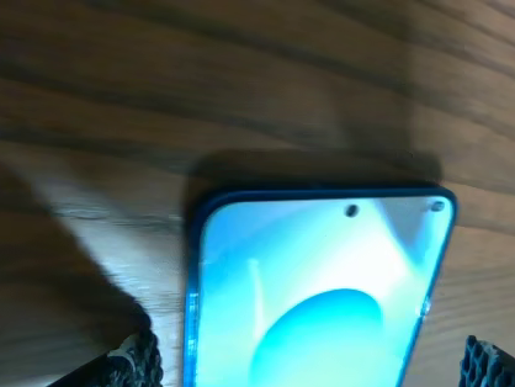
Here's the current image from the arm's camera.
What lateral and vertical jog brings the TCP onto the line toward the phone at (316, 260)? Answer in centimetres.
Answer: Right: 0.2 cm, up: 2.1 cm.
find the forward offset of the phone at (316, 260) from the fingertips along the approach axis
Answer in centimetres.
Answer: 1.2 cm.
